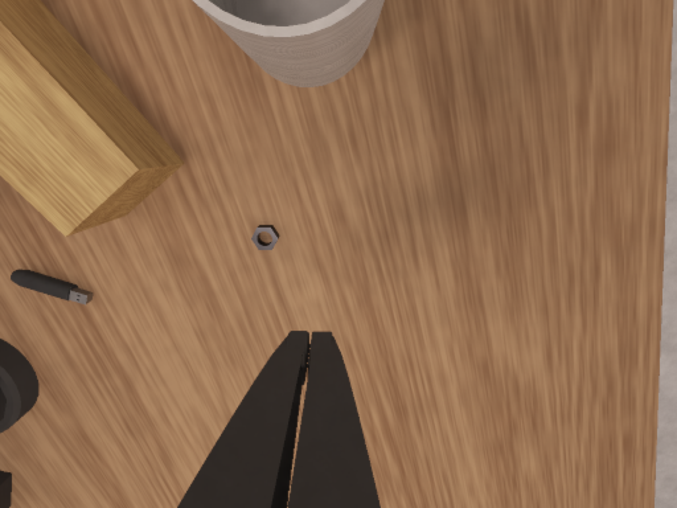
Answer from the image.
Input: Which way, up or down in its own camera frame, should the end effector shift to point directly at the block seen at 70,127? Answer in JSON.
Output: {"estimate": "up"}
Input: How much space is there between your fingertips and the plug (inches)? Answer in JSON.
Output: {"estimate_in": 8.8}
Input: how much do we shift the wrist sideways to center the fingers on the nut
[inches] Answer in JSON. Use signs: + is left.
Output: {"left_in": 1.7}
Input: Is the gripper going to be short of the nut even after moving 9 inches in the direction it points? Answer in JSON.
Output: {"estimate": false}
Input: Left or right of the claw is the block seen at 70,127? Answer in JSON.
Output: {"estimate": "left"}
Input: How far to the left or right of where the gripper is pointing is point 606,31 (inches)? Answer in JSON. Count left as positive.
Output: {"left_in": -6.7}
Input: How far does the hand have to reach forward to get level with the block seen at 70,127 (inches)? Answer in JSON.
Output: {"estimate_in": 2.6}
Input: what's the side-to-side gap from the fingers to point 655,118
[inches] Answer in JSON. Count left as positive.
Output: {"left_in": -8.4}
